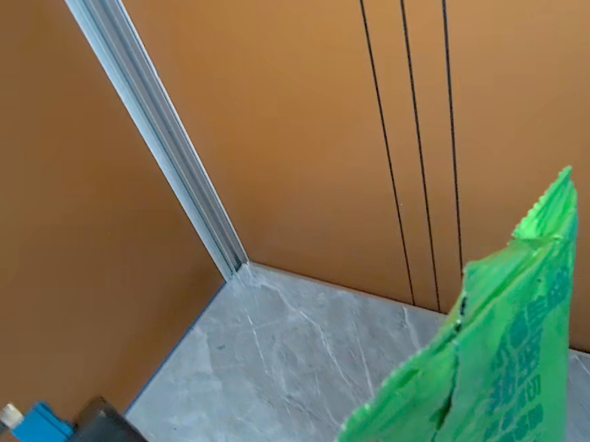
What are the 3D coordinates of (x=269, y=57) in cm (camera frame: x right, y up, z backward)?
(-2.7, 16.2, -51.3)

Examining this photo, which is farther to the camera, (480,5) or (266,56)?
(266,56)

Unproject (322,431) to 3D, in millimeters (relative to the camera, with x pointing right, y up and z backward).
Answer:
(34, -242, -530)

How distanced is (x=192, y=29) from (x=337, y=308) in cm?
38.9

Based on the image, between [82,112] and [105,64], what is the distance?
0.065 meters

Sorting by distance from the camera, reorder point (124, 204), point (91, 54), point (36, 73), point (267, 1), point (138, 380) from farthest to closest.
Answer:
1. point (138, 380)
2. point (124, 204)
3. point (91, 54)
4. point (36, 73)
5. point (267, 1)

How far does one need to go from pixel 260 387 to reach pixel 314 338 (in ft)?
0.326

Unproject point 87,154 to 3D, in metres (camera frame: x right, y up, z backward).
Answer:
(-0.268, 0.077, -0.607)

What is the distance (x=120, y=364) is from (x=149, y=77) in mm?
391

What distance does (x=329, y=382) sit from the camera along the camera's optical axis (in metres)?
0.575

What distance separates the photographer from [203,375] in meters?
0.649

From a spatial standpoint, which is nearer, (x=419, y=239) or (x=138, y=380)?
(x=419, y=239)

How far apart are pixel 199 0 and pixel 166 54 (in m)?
0.108

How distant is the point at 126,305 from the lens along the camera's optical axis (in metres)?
0.675

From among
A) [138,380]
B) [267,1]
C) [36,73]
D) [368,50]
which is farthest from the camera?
[138,380]

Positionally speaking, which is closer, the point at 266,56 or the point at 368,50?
the point at 368,50

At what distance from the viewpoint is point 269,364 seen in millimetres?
626

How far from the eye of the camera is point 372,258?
2.088ft

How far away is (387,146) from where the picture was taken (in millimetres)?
500

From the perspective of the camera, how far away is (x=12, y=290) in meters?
0.551

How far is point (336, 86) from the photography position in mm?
488

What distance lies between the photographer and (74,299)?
61.2 centimetres

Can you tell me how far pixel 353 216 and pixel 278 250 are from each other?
193 mm
